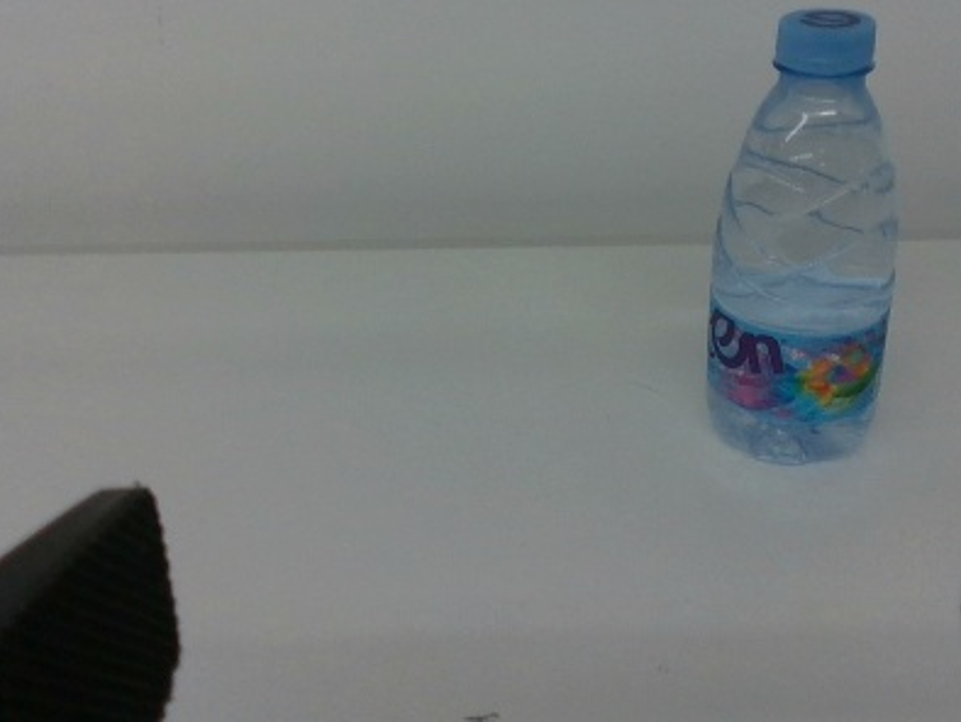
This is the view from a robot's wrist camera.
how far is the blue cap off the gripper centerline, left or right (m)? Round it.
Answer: Right 0.09 m.
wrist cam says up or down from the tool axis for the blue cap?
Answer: Up.
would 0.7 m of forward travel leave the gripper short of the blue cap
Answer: Nope.
